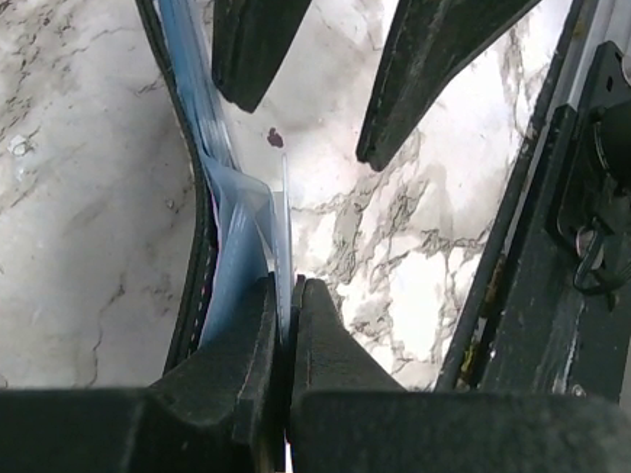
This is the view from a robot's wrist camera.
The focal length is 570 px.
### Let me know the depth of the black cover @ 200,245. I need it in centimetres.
11.9

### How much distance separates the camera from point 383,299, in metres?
0.280

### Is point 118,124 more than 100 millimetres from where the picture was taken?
yes

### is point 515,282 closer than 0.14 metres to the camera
no

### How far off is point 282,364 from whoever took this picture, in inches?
4.3

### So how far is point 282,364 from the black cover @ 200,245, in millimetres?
30

